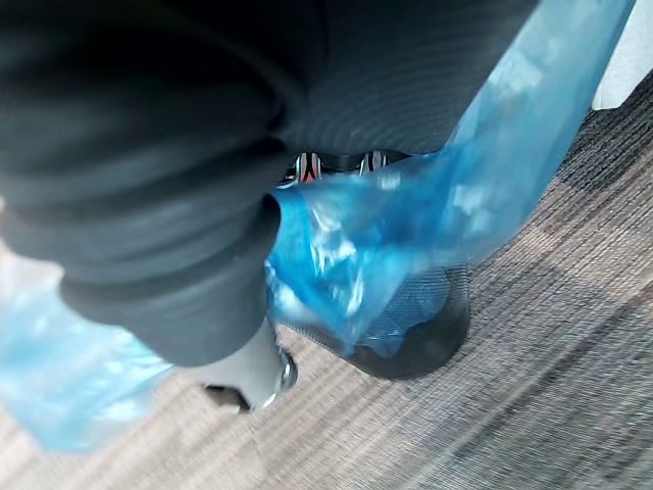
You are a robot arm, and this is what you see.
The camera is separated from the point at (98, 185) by 2 inches.
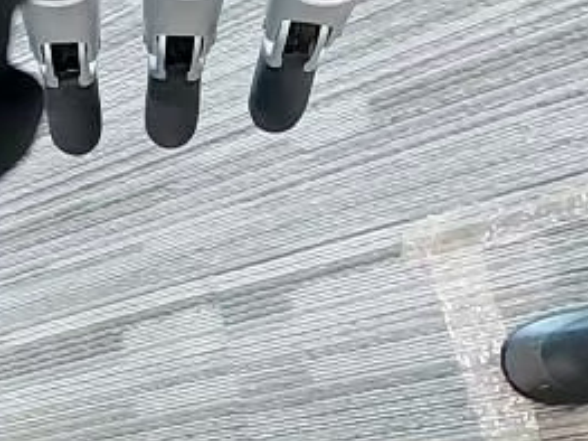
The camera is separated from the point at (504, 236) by 23 inches.
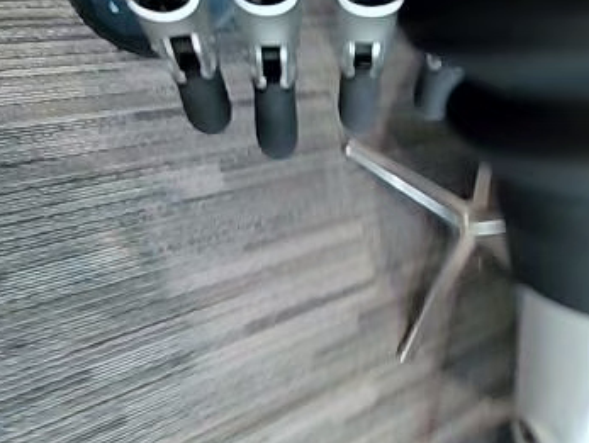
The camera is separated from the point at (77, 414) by 22 inches.
